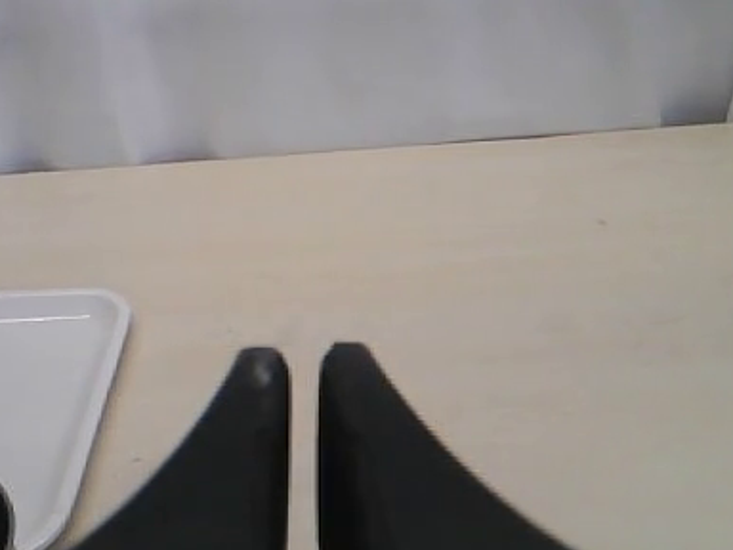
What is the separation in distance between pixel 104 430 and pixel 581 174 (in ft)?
1.11

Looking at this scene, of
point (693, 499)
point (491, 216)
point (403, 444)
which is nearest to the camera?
point (403, 444)

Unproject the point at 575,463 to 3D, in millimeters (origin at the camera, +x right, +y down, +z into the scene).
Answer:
(82, 74, 394)

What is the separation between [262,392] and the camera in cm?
10.0

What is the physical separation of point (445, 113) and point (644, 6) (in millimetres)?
137

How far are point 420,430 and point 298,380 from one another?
1.132ft

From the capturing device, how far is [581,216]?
556 millimetres

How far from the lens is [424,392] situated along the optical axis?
42.8 centimetres

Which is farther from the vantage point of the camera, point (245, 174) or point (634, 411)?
point (245, 174)

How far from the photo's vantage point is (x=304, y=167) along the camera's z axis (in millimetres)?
618

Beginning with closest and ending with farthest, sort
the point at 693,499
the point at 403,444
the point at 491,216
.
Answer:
the point at 403,444
the point at 693,499
the point at 491,216

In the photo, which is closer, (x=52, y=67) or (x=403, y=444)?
(x=403, y=444)

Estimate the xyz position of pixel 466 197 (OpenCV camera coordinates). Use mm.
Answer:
(60, -47, 575)

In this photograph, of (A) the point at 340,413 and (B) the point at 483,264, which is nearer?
(A) the point at 340,413

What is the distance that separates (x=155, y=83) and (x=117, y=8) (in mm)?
55

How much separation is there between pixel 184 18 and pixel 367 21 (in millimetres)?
115

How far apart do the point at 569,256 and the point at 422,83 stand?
16.6 centimetres

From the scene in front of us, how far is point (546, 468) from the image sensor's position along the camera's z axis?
391mm

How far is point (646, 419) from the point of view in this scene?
0.41 metres

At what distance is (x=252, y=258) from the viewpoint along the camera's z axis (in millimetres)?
523

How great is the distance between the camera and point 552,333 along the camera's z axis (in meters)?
0.46

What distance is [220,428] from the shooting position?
0.303 ft

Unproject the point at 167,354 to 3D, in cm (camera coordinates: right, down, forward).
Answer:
(-9.6, 3.9, 45.2)
